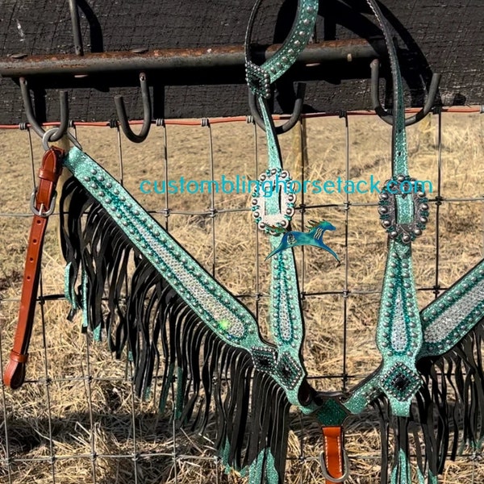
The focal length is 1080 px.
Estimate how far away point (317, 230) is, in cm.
118.6
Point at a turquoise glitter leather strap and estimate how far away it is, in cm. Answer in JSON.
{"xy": [184, 273], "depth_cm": 119.5}
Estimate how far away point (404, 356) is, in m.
1.152
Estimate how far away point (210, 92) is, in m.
1.234
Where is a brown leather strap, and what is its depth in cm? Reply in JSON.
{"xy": [32, 265], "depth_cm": 120.4}
